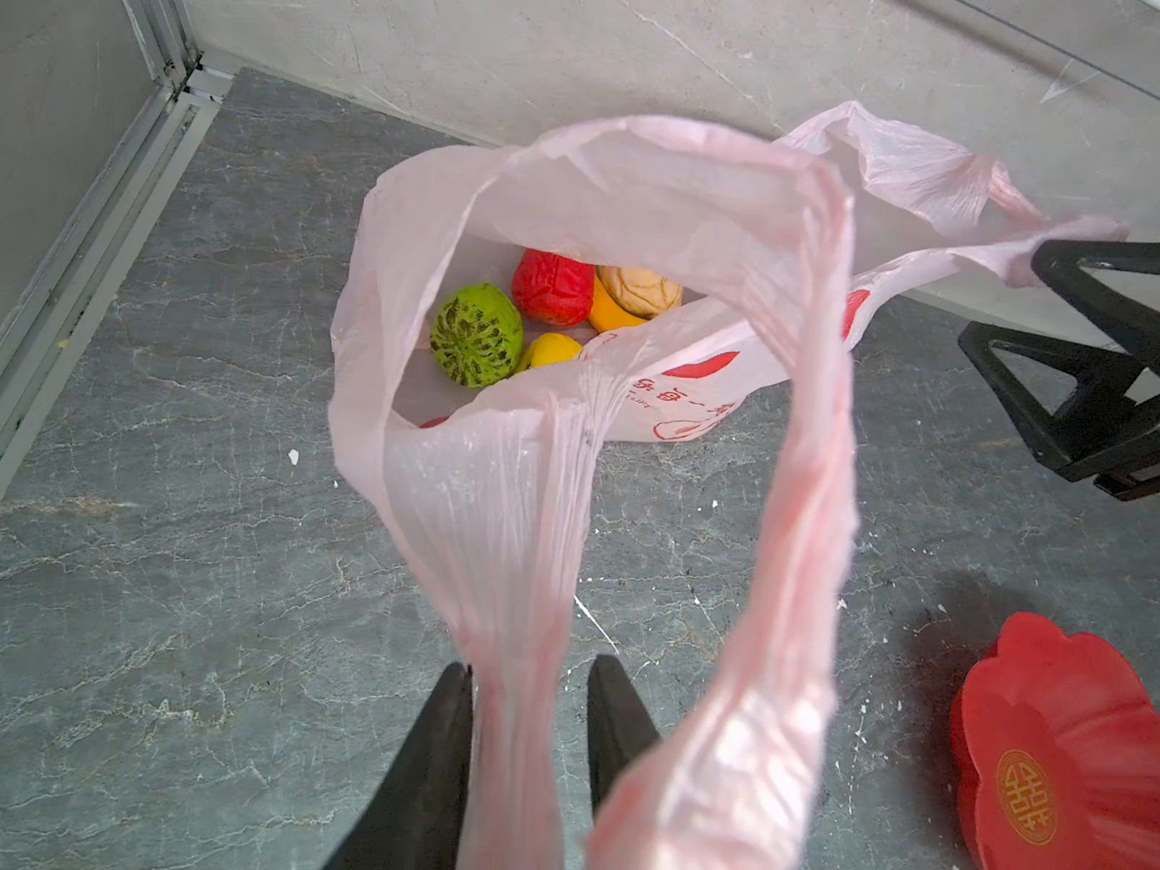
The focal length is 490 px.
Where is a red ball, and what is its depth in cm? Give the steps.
Position in the image: (554, 282)
Edge pixels: (513, 278), (592, 301)
Span in the image = √((592 - 513)² + (301 - 278)²) = 82 px
Real span ≈ 6.7 cm
Depth = focal length · real span / span in the image = 490 · 6.7 / 82 = 40.0 cm
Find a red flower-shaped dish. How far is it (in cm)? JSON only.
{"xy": [1086, 786], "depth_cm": 41.3}
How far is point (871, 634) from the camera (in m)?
0.412
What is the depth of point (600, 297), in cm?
42.1
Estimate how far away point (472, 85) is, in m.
0.468
